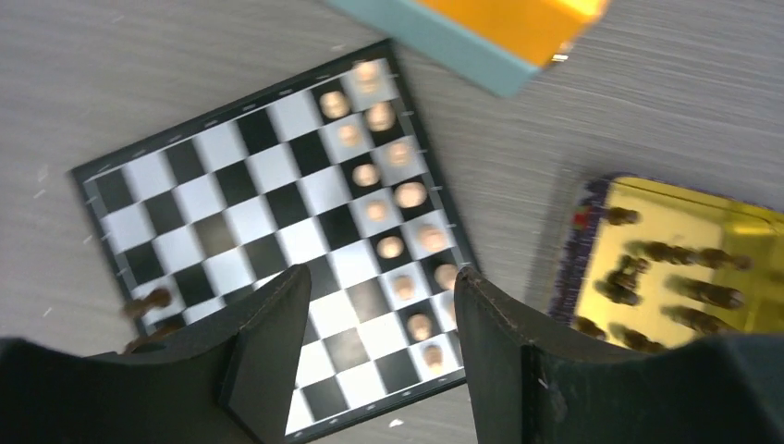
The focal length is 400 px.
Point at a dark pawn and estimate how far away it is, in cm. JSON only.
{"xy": [618, 216], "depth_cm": 32.0}
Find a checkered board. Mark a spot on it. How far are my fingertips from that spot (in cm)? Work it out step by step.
Where the fingertips would meet: at (378, 275), depth ~ 14.9 cm
Checkered board: at (226, 201), depth ~ 32.0 cm
Ahead = object depth - fingertip depth = 32.0 - 14.9 = 17.1 cm
Right of the fingertips ~ -12.5 cm
Down from the fingertips ~ -3.9 cm
Distance = sqrt(ahead**2 + right**2 + down**2) = sqrt(17.1**2 + (-12.5)**2 + (-3.9)**2) = 21.5 cm
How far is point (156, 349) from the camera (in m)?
0.07
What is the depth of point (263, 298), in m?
0.11
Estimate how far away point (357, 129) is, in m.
0.32
